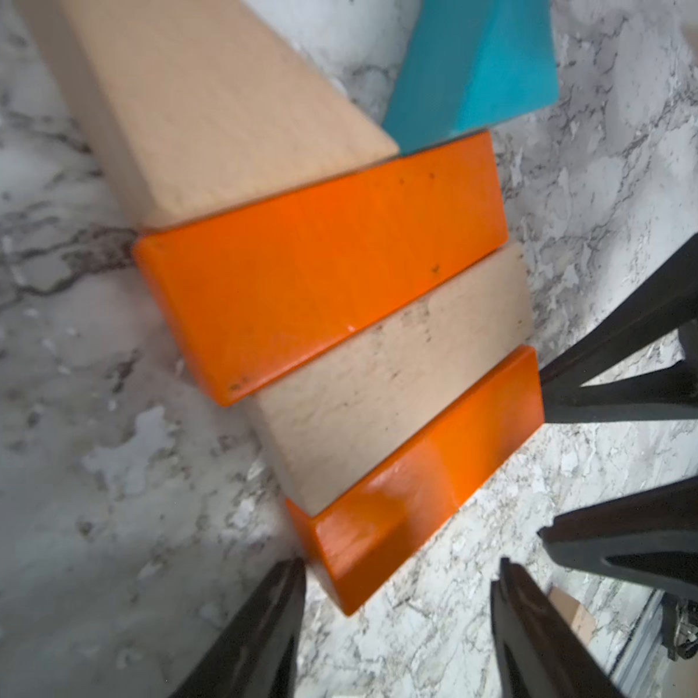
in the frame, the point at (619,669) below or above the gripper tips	Below.
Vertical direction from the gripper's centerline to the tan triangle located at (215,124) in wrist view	Up.
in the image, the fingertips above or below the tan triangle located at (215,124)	Below.
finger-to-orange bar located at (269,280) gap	2.8in.
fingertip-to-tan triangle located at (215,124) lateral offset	Left: 1.0in.
